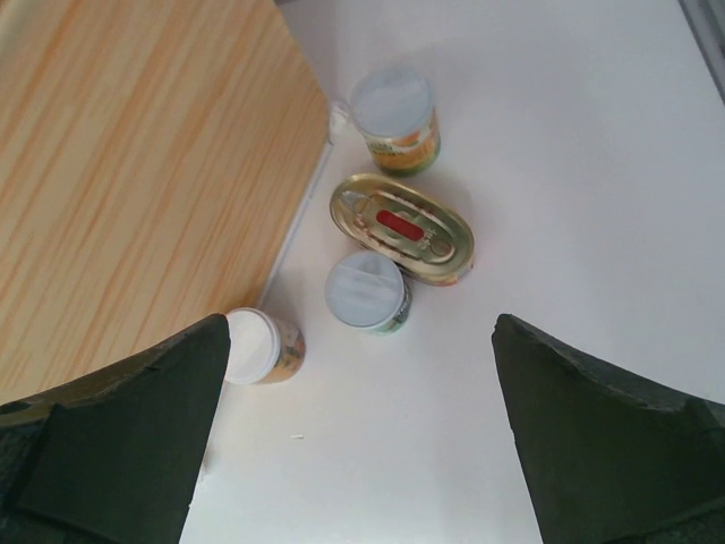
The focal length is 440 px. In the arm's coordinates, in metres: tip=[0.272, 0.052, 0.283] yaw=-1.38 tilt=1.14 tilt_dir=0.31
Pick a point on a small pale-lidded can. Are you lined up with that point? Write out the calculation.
Small pale-lidded can: pixel (366, 289)
Spot straight below the gripper: (437, 355)
Error right in the image ≈ -0.051 m
Error up in the image ≈ 0.053 m
Image right, in the arm's axes = (cos(yaw), sin(yaw)) = (cos(-1.38), sin(-1.38)) = (0.190, -0.982)
Image up, in the arm's axes = (-sin(yaw), cos(yaw)) = (0.982, 0.190)
Move = error right · image right + error up · image up = -0.051 · (0.190, -0.982) + 0.053 · (0.982, 0.190) = (0.042, 0.060) m
Target = tip + move = (0.272, 0.052) + (0.042, 0.060) = (0.314, 0.112) m
Length of the move = √(0.042² + 0.060²) = 0.073 m
Lined up (within 0.02 m)? 0.073 ≥ 0.02, so no
